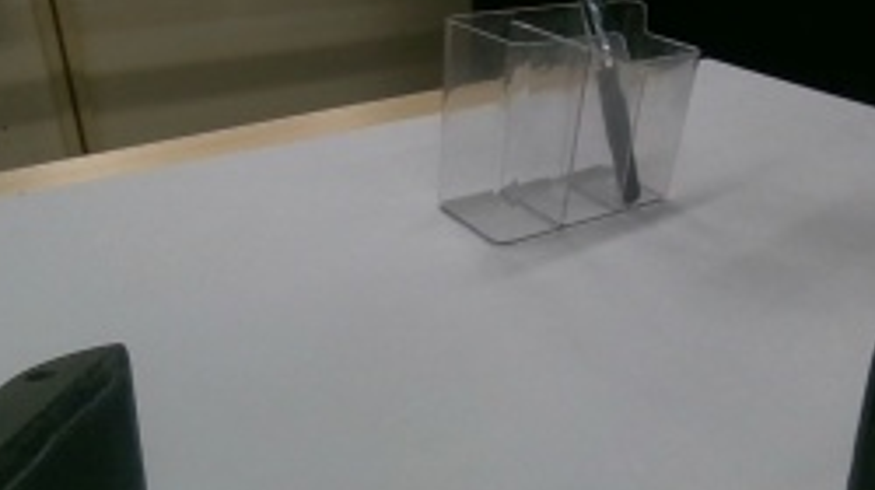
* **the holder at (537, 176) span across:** 13.3 centimetres
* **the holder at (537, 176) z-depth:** 37.3 centimetres
